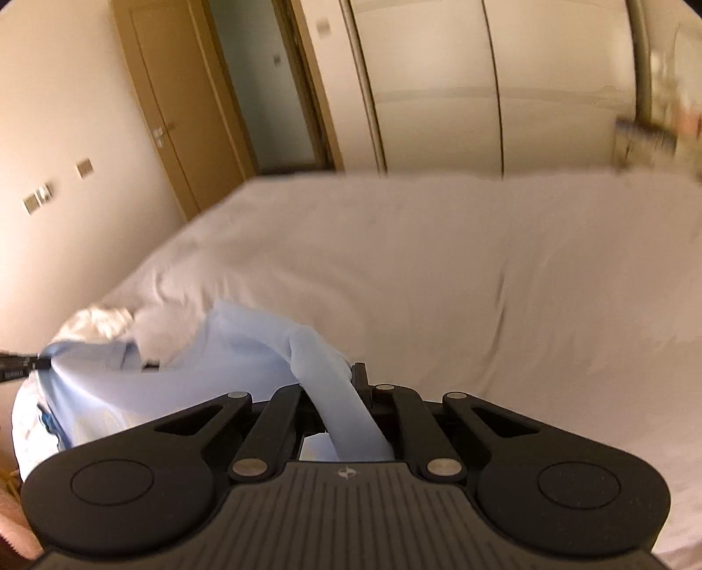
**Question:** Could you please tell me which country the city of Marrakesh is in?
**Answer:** Morocco

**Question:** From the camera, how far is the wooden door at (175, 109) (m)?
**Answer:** 1.72

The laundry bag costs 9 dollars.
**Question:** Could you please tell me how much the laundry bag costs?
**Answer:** 9 dollars

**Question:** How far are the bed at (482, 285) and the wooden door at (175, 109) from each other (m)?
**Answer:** 2.26

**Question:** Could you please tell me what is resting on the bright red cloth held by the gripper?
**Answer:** The cloth at the gripper is actually light blue, not bright red.

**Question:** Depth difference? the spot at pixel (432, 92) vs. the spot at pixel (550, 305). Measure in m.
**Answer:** 1.30

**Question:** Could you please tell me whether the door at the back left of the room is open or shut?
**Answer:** The door is open.

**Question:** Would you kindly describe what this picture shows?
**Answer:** A black gripper holds a light blue cloth over a bed with a pale sheet, in a room with a brown door and light-coloured cabinet doors in the background.

